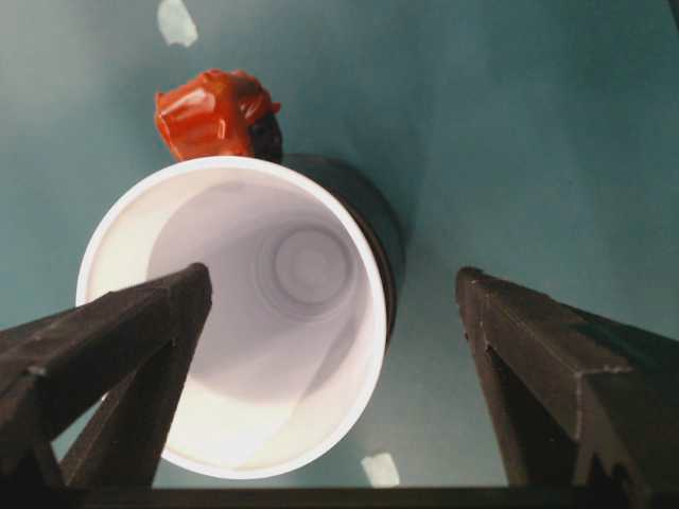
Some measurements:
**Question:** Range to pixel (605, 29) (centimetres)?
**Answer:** Its depth is about 21.7 cm.

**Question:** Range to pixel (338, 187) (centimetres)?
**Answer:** Its depth is about 22.7 cm.

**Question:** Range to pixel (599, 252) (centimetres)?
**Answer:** Its depth is about 23.5 cm.

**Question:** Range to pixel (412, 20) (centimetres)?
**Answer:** Its depth is about 22.4 cm.

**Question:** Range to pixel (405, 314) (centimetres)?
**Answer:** Its depth is about 25.0 cm.

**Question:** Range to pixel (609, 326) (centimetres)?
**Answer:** Its depth is about 8.3 cm.

